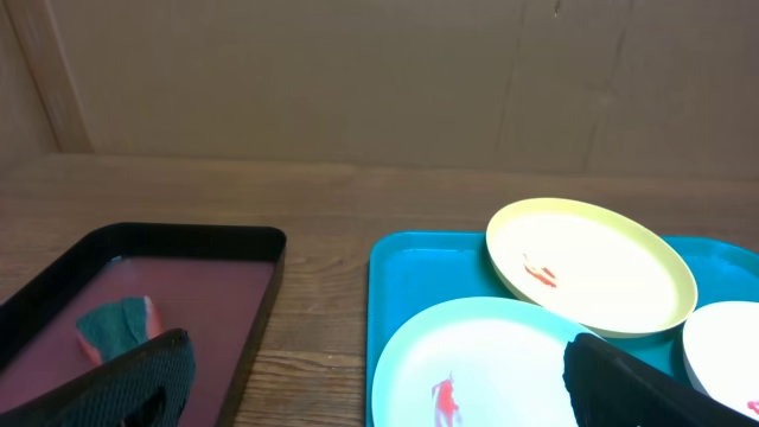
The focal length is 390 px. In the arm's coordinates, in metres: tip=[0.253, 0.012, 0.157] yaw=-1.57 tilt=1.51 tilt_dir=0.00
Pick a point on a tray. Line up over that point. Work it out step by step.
Tray: at (414, 267)
Going straight down, the gripper lands: below the image
Offset right in the image ~ 0.042 m
Offset up in the image ~ 0.248 m
Image right, in the arm's axes = (cos(yaw), sin(yaw)) = (cos(-1.57), sin(-1.57)) = (0.001, -1.000)
Image up, in the arm's axes = (-sin(yaw), cos(yaw)) = (1.000, 0.001)
Move = offset right * image right + offset up * image up = 0.042 * (0.001, -1.000) + 0.248 * (1.000, 0.001) = (0.248, -0.042) m
New position = tip + move = (0.253, 0.012) + (0.248, -0.042) = (0.501, -0.030) m
Distance to move = sqrt(0.248**2 + (-0.042)**2) = 0.252 m
Lined up already (within 0.02 m)? 0.252 >= 0.02, so no
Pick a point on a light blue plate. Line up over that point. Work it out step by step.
Light blue plate: at (486, 363)
Going straight down, the gripper lands: below the image
Offset right in the image ~ 0.088 m
Offset up in the image ~ 0.131 m
Image right, in the arm's axes = (cos(yaw), sin(yaw)) = (cos(-1.57), sin(-1.57)) = (0.001, -1.000)
Image up, in the arm's axes = (-sin(yaw), cos(yaw)) = (1.000, 0.001)
Move = offset right * image right + offset up * image up = 0.088 * (0.001, -1.000) + 0.131 * (1.000, 0.001) = (0.131, -0.088) m
New position = tip + move = (0.253, 0.012) + (0.131, -0.088) = (0.384, -0.076) m
Distance to move = sqrt(0.131**2 + (-0.088)**2) = 0.158 m
Lined up already (within 0.02 m)? 0.158 >= 0.02, so no
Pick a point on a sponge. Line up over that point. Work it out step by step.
Sponge: at (113, 326)
Going straight down, the gripper lands: below the image
Offset right in the image ~ -0.186 m
Offset up in the image ~ 0.132 m
Image right, in the arm's axes = (cos(yaw), sin(yaw)) = (cos(-1.57), sin(-1.57)) = (0.001, -1.000)
Image up, in the arm's axes = (-sin(yaw), cos(yaw)) = (1.000, 0.001)
Move = offset right * image right + offset up * image up = -0.186 * (0.001, -1.000) + 0.132 * (1.000, 0.001) = (0.132, 0.186) m
New position = tip + move = (0.253, 0.012) + (0.132, 0.186) = (0.385, 0.198) m
Distance to move = sqrt(0.132**2 + 0.186**2) = 0.228 m
Lined up already (within 0.02 m)? 0.228 >= 0.02, so no
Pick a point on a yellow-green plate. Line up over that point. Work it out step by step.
Yellow-green plate: at (593, 263)
Going straight down, the gripper lands: below the image
Offset right in the image ~ 0.226 m
Offset up in the image ~ 0.251 m
Image right, in the arm's axes = (cos(yaw), sin(yaw)) = (cos(-1.57), sin(-1.57)) = (0.001, -1.000)
Image up, in the arm's axes = (-sin(yaw), cos(yaw)) = (1.000, 0.001)
Move = offset right * image right + offset up * image up = 0.226 * (0.001, -1.000) + 0.251 * (1.000, 0.001) = (0.251, -0.226) m
New position = tip + move = (0.253, 0.012) + (0.251, -0.226) = (0.504, -0.214) m
Distance to move = sqrt(0.251**2 + (-0.226)**2) = 0.338 m
Lined up already (within 0.02 m)? 0.338 >= 0.02, so no
